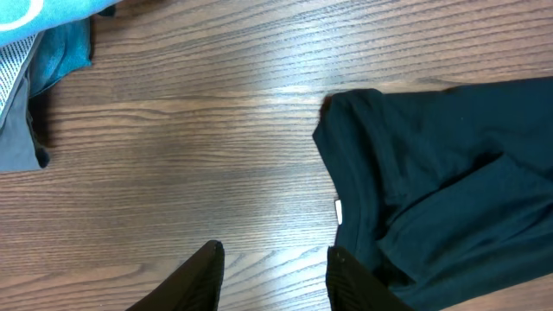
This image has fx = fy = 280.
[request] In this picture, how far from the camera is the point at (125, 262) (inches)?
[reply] 11 inches, roughly.
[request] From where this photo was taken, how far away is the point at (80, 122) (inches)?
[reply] The camera is 10 inches from the point at (80, 122).
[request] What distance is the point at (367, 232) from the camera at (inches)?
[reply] It's 11 inches away.
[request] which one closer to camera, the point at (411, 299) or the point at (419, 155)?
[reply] The nearer one is the point at (419, 155).
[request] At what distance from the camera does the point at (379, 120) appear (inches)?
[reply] About 10 inches from the camera.
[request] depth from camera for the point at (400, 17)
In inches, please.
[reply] 10 inches.
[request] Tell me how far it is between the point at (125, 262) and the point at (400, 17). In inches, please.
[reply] Just about 14 inches.
